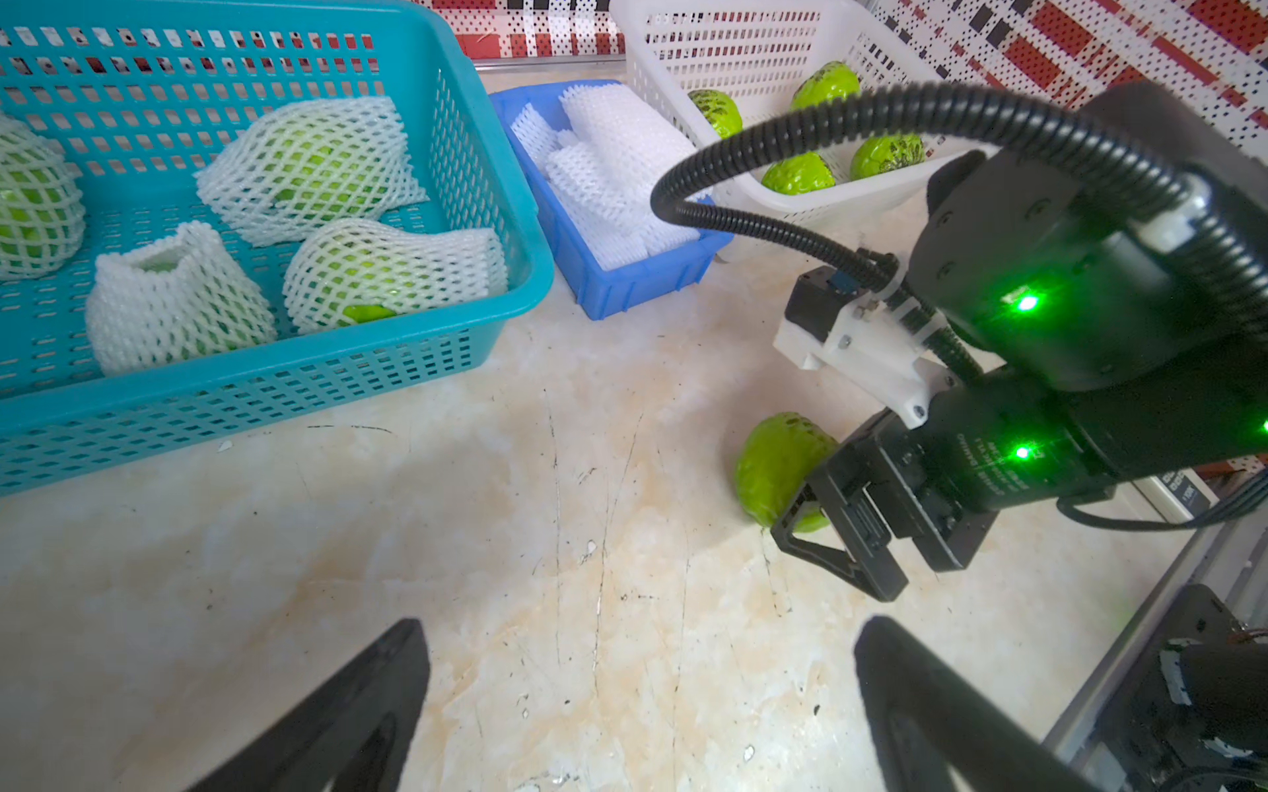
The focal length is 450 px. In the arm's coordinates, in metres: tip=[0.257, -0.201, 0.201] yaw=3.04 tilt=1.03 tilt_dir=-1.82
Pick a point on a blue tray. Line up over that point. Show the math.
Blue tray: at (605, 290)
Where the gripper would land: (564, 665)
Gap right in the picture: about 0.007 m
Gap up in the picture: about 0.224 m
Picture right, in the arm's axes = (cos(yaw), sin(yaw)) = (cos(3.04), sin(3.04)) = (-0.995, 0.101)
Picture up, in the arm's axes = (-sin(yaw), cos(yaw)) = (-0.101, -0.995)
Move = gap right * picture right + gap up * picture up = 0.007 * (-0.995, 0.101) + 0.224 * (-0.101, -0.995) = (-0.030, -0.222) m
Target = tip + move = (0.257, -0.201) + (-0.030, -0.222) = (0.227, -0.423) m
Length of the move = sqrt((-0.030)^2 + (-0.222)^2) = 0.224 m
Already lined up (within 0.02 m)? 0.224 >= 0.02, so no
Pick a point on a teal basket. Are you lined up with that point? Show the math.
Teal basket: at (139, 80)
Where the gripper would land: (564, 665)
Gap right in the picture: about -0.293 m
Gap up in the picture: about 0.291 m
Picture right, in the arm's axes = (cos(yaw), sin(yaw)) = (cos(3.04), sin(3.04)) = (-0.995, 0.101)
Picture up, in the arm's axes = (-sin(yaw), cos(yaw)) = (-0.101, -0.995)
Move = gap right * picture right + gap up * picture up = -0.293 * (-0.995, 0.101) + 0.291 * (-0.101, -0.995) = (0.262, -0.319) m
Target = tip + move = (0.257, -0.201) + (0.262, -0.319) = (0.519, -0.520) m
Length of the move = sqrt(0.262^2 + (-0.319)^2) = 0.413 m
Lined up (within 0.02 m)? 0.413 >= 0.02, so no
